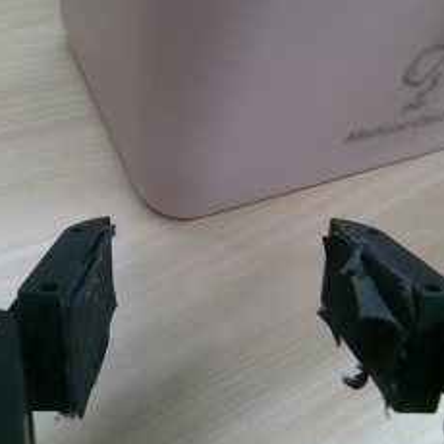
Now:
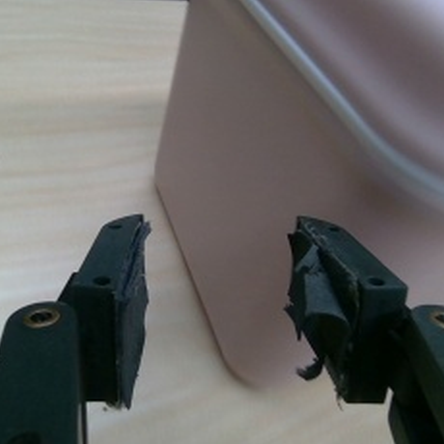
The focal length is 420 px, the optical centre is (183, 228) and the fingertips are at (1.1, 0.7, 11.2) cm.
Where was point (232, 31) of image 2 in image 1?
out of view
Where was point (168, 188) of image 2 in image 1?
[85, 49]
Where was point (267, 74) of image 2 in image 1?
out of view
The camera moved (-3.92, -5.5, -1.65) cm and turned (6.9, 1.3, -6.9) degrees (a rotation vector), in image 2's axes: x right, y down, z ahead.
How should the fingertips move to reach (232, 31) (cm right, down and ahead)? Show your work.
Same point in image 1: out of view, so can't triangulate
Estimated depth: about 15.9 cm
Right of the camera = (x - centre x) * depth / focal length = (232 - 183) * 15.9 / 420 = 1.9 cm
Down from the camera = (y - centre y) * depth / focal length = (31 - 228) * 15.9 / 420 = -7.5 cm
From the fingertips = (right, down, depth) - fingertips = (1.9, -7.5, 15.9) - (1.1, 0.7, 11.2) = (0.8, -8.2, 4.7) cm
If I closed now, would that point be between the fingertips? no
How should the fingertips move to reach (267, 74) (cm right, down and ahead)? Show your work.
Same point in image 1: out of view, so can't triangulate
Estimated depth: about 13.3 cm
Right of the camera = (x - centre x) * depth / focal length = (267 - 183) * 13.3 / 420 = 2.7 cm
Down from the camera = (y - centre y) * depth / focal length = (74 - 228) * 13.3 / 420 = -4.9 cm
From the fingertips = (right, down, depth) - fingertips = (2.7, -4.9, 13.3) - (1.1, 0.7, 11.2) = (1.6, -5.6, 2.1) cm
If I closed now, would that point be between the fingertips? no
